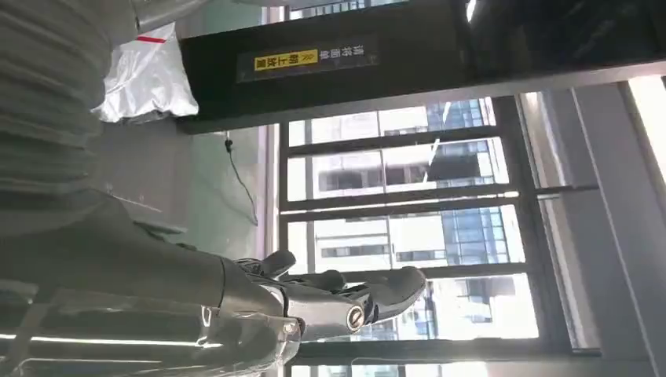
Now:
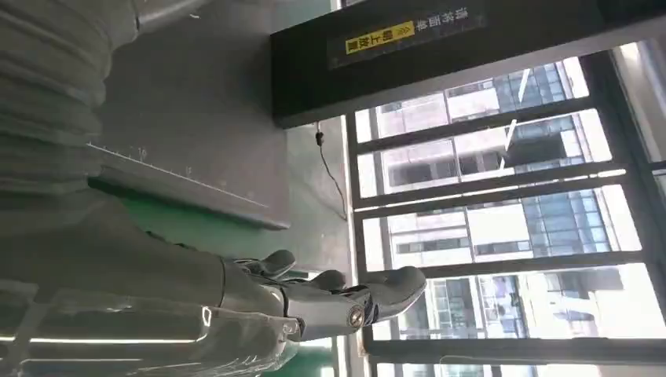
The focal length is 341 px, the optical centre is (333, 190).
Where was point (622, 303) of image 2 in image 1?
[513, 307]
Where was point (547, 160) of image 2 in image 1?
[465, 177]
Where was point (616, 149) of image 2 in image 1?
[513, 174]
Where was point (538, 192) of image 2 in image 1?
[454, 206]
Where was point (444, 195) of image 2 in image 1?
[370, 204]
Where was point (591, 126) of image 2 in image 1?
[500, 150]
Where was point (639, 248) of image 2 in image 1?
[529, 260]
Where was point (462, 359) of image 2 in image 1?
[374, 360]
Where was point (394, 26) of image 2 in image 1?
[300, 51]
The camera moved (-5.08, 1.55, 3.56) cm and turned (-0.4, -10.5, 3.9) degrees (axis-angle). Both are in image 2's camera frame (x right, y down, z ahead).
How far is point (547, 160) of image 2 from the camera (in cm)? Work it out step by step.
In image 1: (465, 177)
Lens distortion: small
Without the rotation = (465, 177) rotated by (0.4, 10.5, -3.9) degrees = (542, 161)
Parallax in x = 542 - 547 = -5 px, too small to triangulate
Depth by eye ~ 266.8 cm
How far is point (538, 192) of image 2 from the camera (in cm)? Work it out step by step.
In image 1: (454, 206)
Lens distortion: small
Without the rotation = (454, 206) rotated by (0.4, 10.5, -3.9) degrees = (531, 194)
Parallax in x = 531 - 538 = -7 px, too small to triangulate
Depth by eye ~ 263.6 cm
